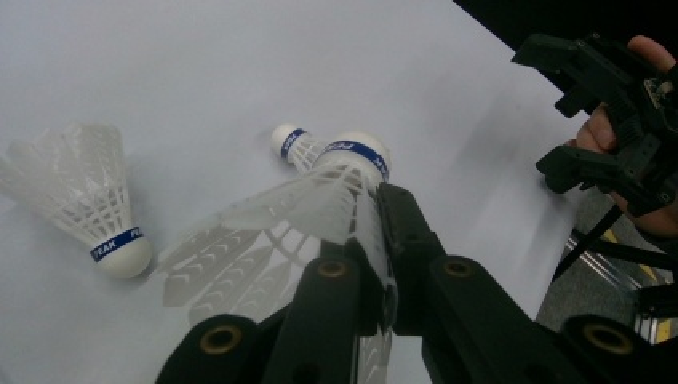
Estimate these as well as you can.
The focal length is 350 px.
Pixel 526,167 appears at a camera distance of 34.5 cm.
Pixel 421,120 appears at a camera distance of 32.4 cm.
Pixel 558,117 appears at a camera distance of 39.8 cm.
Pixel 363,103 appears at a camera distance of 31.0 cm.
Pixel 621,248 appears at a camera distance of 121.9 cm.
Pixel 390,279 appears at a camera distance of 7.9 cm.
